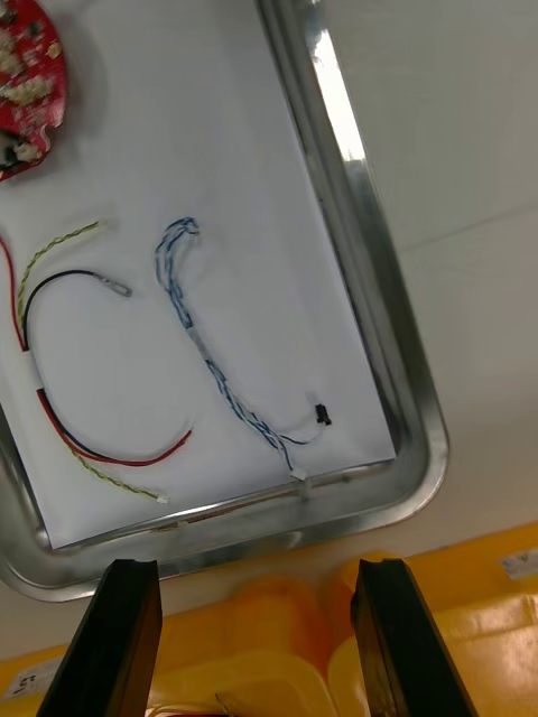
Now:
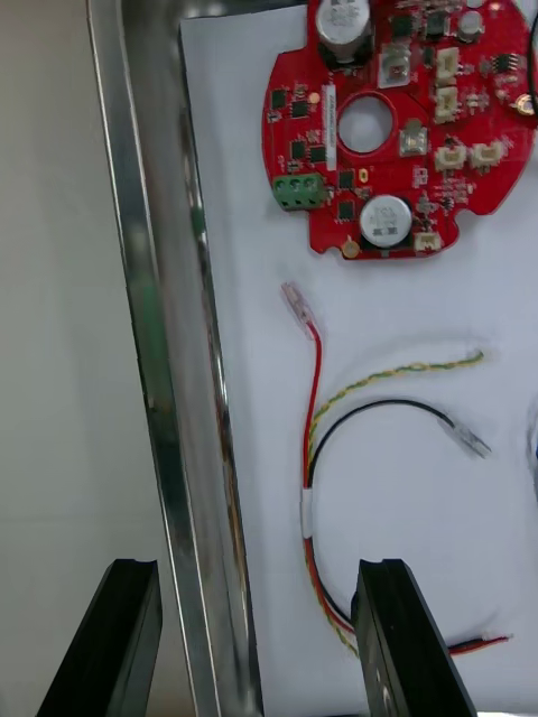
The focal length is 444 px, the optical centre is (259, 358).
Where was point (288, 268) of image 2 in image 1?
out of view
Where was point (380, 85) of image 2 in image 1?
out of view
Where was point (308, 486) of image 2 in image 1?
[26, 349]
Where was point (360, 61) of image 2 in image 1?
out of view
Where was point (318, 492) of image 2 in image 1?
[38, 354]
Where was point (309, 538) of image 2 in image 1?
[41, 389]
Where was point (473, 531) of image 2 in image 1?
[147, 357]
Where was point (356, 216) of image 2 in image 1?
out of view
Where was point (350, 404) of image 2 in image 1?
[37, 283]
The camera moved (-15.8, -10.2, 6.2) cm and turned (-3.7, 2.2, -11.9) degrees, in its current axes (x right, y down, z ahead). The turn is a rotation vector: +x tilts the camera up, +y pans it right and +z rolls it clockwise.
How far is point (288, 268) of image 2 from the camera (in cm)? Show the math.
Same point in image 1: out of view, so can't triangulate
Depth by eye: about 17.0 cm
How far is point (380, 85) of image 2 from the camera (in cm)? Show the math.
Same point in image 1: out of view, so can't triangulate
Depth by eye: about 14.7 cm
